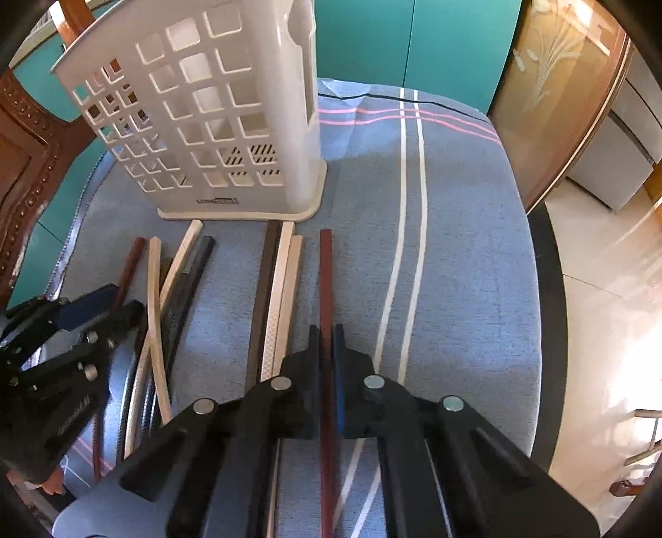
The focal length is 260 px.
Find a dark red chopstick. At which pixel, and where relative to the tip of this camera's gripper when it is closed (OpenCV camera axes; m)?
[326, 290], offset (-0.002, -0.025, 0.006)

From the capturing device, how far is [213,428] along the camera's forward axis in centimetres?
6.2

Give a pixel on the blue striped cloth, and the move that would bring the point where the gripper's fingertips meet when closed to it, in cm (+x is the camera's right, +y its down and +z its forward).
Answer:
(455, 248), offset (7.5, -4.8, 0.9)

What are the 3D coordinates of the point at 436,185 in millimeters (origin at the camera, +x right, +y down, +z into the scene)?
(74, -57, 156)

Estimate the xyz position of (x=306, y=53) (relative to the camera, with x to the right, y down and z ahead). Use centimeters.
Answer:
(-1.1, -11.1, 9.7)

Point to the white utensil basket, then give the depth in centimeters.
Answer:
(215,124), 10.2 centimeters

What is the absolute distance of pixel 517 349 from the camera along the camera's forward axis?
4.21 inches

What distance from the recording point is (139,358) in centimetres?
12.5

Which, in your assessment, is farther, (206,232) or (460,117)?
(460,117)

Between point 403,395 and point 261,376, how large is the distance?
0.074 metres

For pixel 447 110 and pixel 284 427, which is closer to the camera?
pixel 284 427

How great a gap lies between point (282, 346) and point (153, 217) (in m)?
0.155

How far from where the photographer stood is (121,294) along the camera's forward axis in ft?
0.465

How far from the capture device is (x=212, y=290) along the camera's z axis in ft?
0.474

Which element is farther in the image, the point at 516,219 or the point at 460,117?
the point at 460,117

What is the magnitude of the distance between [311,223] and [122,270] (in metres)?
0.155

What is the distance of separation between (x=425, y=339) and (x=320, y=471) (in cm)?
8.8

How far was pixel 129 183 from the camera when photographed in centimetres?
18.5

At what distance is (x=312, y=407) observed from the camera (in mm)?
73

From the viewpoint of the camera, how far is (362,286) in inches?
5.45
